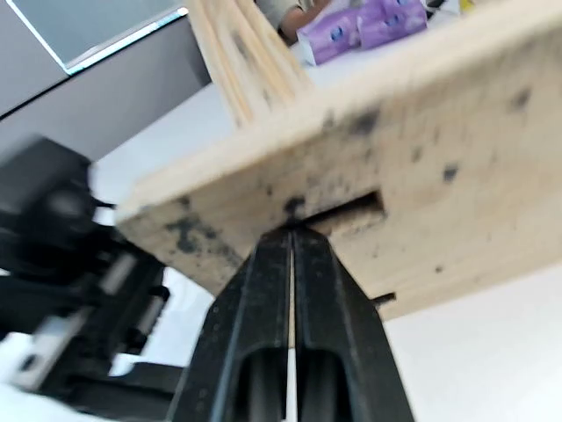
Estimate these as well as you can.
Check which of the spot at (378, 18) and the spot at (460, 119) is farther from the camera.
the spot at (378, 18)
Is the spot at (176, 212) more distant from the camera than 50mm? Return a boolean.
true
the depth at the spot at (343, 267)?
around 70mm
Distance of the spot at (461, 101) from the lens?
around 67mm
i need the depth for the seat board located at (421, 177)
around 83mm
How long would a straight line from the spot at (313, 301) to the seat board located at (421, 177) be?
around 53mm
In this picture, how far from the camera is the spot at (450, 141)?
around 75mm
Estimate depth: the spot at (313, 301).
around 61mm
